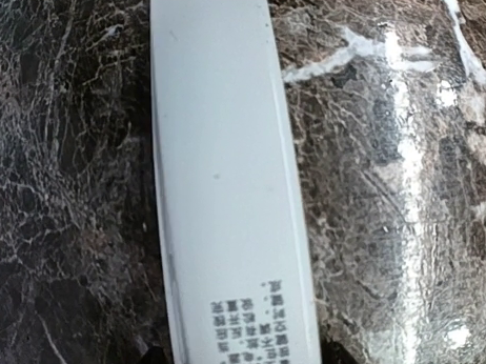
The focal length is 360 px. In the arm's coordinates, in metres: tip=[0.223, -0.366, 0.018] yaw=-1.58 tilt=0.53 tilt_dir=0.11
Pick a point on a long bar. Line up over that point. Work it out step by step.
Long bar: pixel (221, 147)
Where the gripper would land: (245, 362)
Offset right in the picture ≈ -0.003 m
Offset up in the picture ≈ 0.057 m
Picture right, in the arm's axes = (cos(yaw), sin(yaw)) = (cos(-1.58), sin(-1.58)) = (-0.009, -1.000)
Picture up, in the arm's axes = (-sin(yaw), cos(yaw)) = (1.000, -0.009)
Move = offset right · picture right + offset up · picture up = -0.003 · (-0.009, -1.000) + 0.057 · (1.000, -0.009) = (0.057, 0.002) m
New position = tip + move = (0.223, -0.366) + (0.057, 0.002) = (0.280, -0.364) m
Length of the move = √(0.057² + 0.002²) = 0.057 m
Lined up to begin with (within 0.02 m)? 0.057 ≥ 0.02, so no
